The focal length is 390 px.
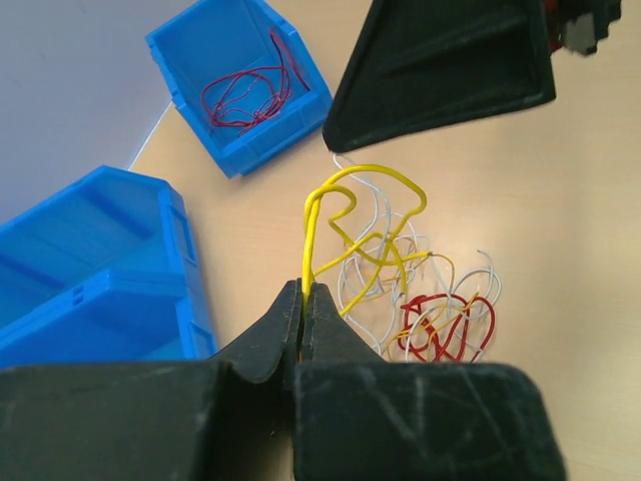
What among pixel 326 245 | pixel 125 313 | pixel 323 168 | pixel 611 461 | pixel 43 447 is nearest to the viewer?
pixel 43 447

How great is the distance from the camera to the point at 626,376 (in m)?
0.267

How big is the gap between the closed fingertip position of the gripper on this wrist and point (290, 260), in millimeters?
258

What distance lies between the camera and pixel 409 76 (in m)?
0.129

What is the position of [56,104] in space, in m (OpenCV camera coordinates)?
(-0.338, -0.179, 0.490)

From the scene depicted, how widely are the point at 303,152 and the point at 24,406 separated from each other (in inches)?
18.11

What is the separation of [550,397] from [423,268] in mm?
138

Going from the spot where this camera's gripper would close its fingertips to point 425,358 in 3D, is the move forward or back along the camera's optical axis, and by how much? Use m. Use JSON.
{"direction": "forward", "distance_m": 0.166}

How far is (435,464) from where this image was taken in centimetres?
2.9

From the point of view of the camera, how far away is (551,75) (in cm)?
10.9

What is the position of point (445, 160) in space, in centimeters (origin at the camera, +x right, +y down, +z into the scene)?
(12.5, -8.8, 40.2)

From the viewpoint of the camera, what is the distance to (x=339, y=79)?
0.520 meters

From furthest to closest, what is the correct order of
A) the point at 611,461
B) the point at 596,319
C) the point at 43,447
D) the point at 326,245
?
the point at 326,245, the point at 596,319, the point at 611,461, the point at 43,447

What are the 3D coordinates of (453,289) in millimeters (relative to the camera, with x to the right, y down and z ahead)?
(112, 37, 336)

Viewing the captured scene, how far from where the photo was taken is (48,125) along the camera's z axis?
0.485 meters

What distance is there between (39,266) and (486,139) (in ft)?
1.719

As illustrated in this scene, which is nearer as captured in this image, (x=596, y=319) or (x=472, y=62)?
(x=472, y=62)

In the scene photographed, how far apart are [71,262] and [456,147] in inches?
18.33

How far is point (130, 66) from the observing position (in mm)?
572

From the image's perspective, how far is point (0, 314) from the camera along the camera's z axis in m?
0.426

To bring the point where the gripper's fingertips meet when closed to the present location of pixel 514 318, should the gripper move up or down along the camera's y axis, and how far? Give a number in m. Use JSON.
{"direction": "down", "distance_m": 0.041}

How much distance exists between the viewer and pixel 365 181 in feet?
1.379

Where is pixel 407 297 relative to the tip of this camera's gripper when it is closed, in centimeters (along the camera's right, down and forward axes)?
(8.0, 2.9, 19.7)

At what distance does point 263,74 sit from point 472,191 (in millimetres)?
365

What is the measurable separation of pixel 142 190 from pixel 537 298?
405 millimetres

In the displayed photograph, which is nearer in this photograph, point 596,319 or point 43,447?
point 43,447

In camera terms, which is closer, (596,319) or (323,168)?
(596,319)
